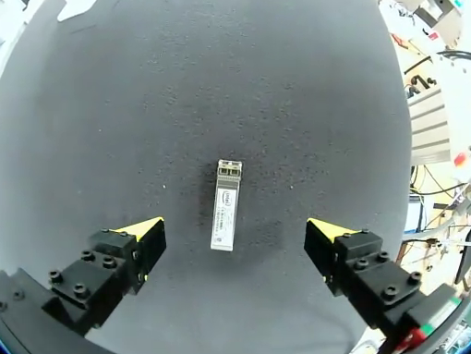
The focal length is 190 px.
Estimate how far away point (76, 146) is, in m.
0.119
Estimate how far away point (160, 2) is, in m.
0.144
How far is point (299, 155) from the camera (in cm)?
11.8
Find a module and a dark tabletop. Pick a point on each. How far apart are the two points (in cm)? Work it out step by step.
Module: pixel (225, 205), depth ≈ 11.0 cm
Dark tabletop: pixel (235, 63), depth ≈ 13.0 cm
Gap in the image plane ≈ 9.5 cm
Depth gap = 13.0 − 11.0 = 2.0 cm
Total distance = √(gap in the image plane² + depth gap²) = √(9.5² + 2.0²) = 9.7 cm
